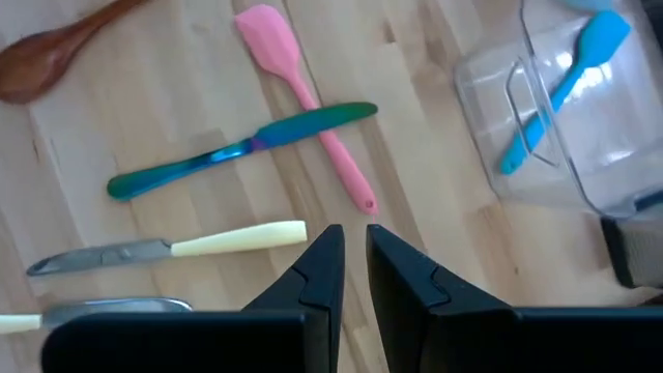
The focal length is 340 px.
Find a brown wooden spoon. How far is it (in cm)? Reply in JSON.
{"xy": [35, 60], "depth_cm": 25.8}
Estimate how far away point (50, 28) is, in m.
0.27
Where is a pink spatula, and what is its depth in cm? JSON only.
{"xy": [263, 26], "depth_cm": 29.1}
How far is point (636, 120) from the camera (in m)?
0.34
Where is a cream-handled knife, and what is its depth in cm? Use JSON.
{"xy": [282, 233], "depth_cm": 28.1}
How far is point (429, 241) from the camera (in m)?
0.30
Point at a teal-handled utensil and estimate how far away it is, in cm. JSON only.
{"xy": [291, 130], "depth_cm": 28.4}
